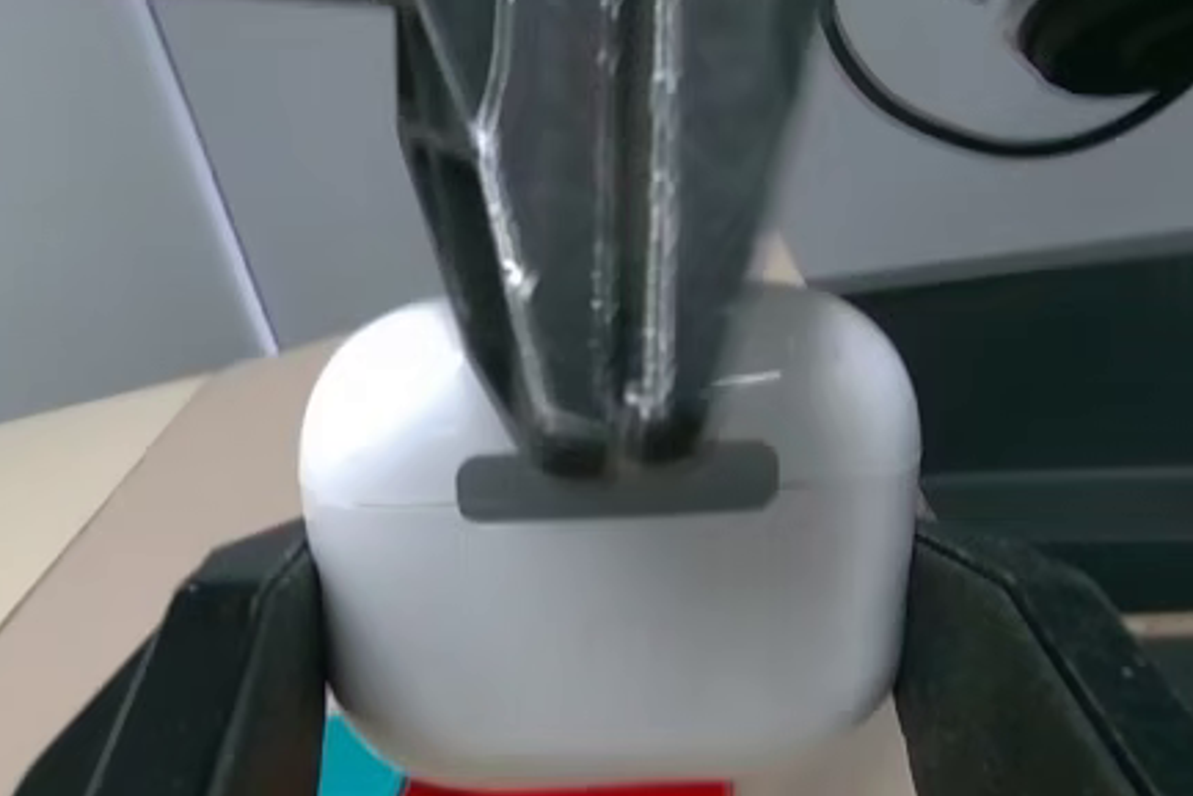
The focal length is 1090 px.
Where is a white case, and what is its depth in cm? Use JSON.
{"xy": [588, 648], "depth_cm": 8.9}
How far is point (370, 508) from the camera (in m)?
0.086
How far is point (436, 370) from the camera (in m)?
0.085
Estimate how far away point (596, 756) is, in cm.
9.2
